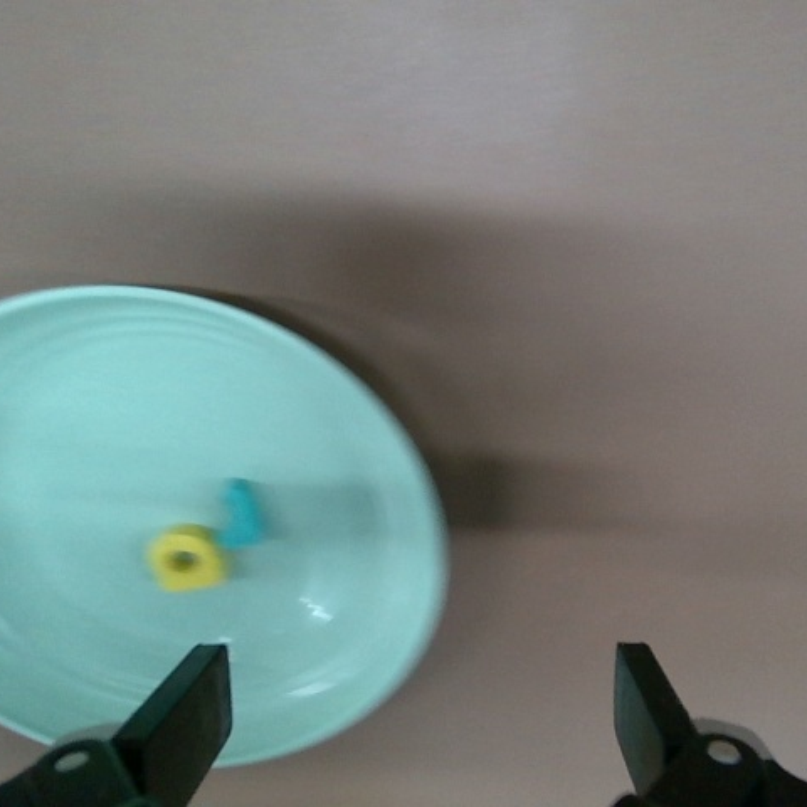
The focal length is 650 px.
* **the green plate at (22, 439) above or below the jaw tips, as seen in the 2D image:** above
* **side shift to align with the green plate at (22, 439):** left by 14.6 centimetres
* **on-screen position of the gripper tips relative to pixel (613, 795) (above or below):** above
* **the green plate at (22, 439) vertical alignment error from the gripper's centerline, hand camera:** up by 4.6 centimetres
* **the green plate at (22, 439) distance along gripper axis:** 6.7 centimetres
